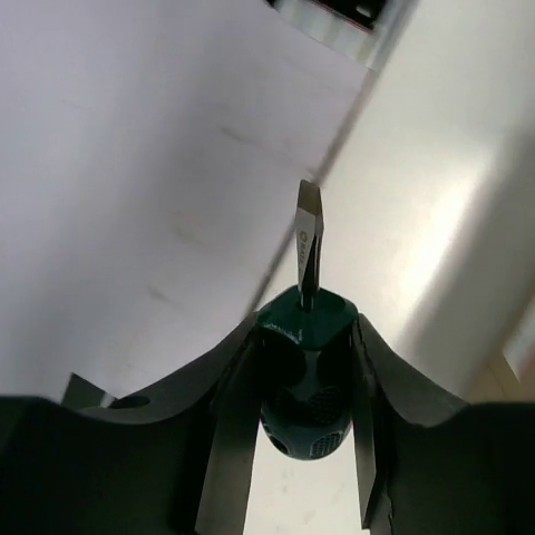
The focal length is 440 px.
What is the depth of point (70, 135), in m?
0.376
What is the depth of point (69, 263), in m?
0.405
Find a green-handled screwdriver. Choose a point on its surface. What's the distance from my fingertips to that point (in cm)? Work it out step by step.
Where the fingertips would meet: pixel (309, 322), depth ≈ 14.9 cm
Green-handled screwdriver: pixel (307, 323), depth ≈ 12.2 cm
Ahead = object depth - fingertip depth = 12.2 - 14.9 = -2.7 cm
Right of the fingertips ≈ 0.0 cm
Down from the fingertips ≈ -0.3 cm
Straight-line distance = √(ahead² + right² + down²) = √((-2.7)² + 0.0² + (-0.3)²) = 2.7 cm
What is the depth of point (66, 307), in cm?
41.6
